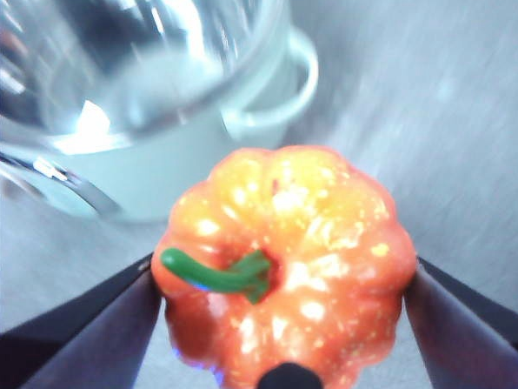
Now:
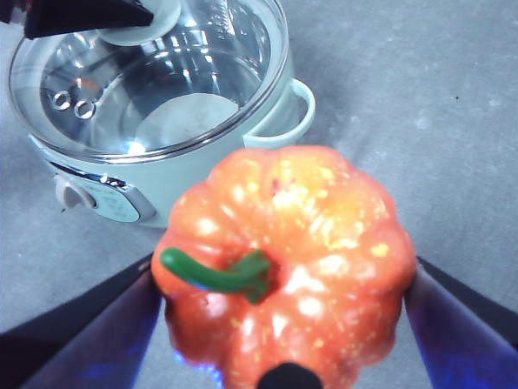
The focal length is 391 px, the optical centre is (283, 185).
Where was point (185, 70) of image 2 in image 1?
[158, 21]
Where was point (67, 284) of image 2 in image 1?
[23, 282]
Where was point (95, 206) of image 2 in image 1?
[44, 198]
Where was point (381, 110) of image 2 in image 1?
[396, 76]
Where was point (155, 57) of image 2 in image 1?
[119, 4]
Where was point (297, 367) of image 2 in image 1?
on the gripper
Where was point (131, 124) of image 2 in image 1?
[94, 89]
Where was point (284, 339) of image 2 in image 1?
moved
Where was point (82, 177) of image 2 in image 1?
[16, 171]
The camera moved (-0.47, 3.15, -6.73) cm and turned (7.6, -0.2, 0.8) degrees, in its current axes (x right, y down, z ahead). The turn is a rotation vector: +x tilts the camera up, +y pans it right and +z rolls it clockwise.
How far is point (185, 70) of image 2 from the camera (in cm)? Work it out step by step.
Same point in image 1: (158, 21)
Lens distortion: small
With the camera's turn undone = (158, 21) rotated by (-7.6, 0.2, -0.8) degrees = (163, 81)
Disparity in x = 163 - 185 = -22 px
Pixels from centre = 163 - 283 = -120 px
Depth = (focal length * move right - pixels from centre * move ahead) / disparity = (391 * (-0.47) - (-120) * (-6.73)) / (-22) = (-183.77 - 807.6) / (-22) = -991.37 / (-22) = 45.1 cm
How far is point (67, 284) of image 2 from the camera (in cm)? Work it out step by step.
Same point in image 1: (23, 282)
Lens distortion: small
With the camera's turn undone = (23, 282) rotated by (-7.6, 0.2, -0.8) degrees = (15, 343)
Disparity in y = 343 - 284 = 59 px
Pixels from centre = 343 - 185 = 158 px
Depth = (focal length * move down - pixels from centre * move ahead) / disparity = (391 * 3.15 - 158 * (-6.73)) / 59 = (1231.65 - (-1063.34)) / 59 = 2294.99 / 59 = 38.9 cm
